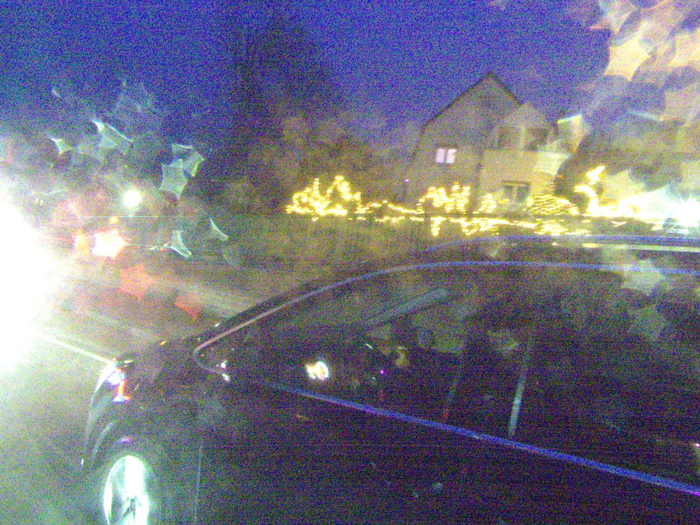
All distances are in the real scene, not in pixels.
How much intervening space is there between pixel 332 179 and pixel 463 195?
549 cm

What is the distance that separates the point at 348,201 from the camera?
58.9 ft

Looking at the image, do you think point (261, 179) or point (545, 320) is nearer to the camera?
point (545, 320)

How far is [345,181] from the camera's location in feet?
58.9

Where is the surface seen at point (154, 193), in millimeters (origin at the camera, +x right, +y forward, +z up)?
(-22658, 49633, 7679)

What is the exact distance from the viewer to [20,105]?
6.73 meters

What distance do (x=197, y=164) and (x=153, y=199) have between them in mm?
15600

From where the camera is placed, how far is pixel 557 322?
4.22 feet

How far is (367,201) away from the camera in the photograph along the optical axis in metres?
18.5

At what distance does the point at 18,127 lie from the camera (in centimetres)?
678

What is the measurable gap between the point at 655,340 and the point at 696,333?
96 mm

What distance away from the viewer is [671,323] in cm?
119

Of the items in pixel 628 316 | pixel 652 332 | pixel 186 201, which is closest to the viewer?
pixel 628 316

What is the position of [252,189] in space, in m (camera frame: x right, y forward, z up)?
(-7.86, 34.64, 5.66)

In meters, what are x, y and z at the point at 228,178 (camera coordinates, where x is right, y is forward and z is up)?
(-10.26, 36.25, 6.82)

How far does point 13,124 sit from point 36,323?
325 centimetres

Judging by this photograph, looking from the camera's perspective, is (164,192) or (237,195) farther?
(164,192)

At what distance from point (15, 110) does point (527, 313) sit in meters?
8.20

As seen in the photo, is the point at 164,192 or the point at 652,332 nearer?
the point at 652,332

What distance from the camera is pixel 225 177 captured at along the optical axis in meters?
35.4

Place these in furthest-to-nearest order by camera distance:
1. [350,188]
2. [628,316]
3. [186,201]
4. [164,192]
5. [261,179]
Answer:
[164,192], [261,179], [186,201], [350,188], [628,316]

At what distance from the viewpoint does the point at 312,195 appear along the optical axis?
728 inches

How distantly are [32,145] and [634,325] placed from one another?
8459mm
